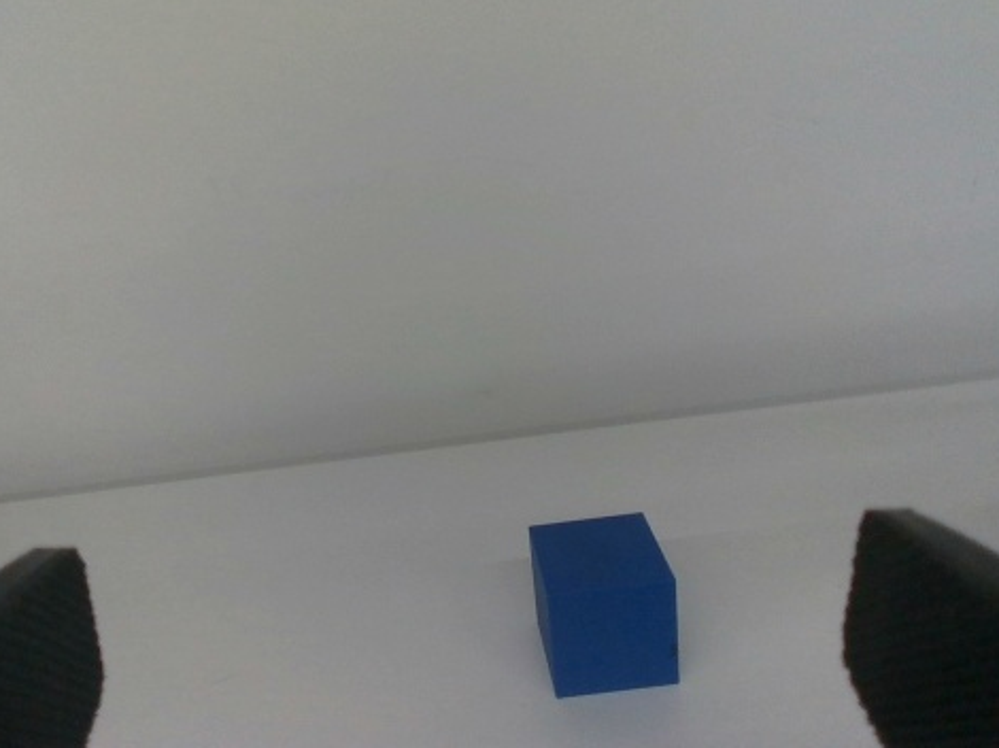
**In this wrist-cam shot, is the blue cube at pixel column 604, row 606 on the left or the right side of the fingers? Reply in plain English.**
To grasp the blue cube at pixel column 604, row 606, the jaws have to slide right.

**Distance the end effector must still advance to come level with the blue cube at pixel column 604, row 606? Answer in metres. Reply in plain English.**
The forward distance from the fingertips along the tool axis to the blue cube at pixel column 604, row 606 is 0.210 m.

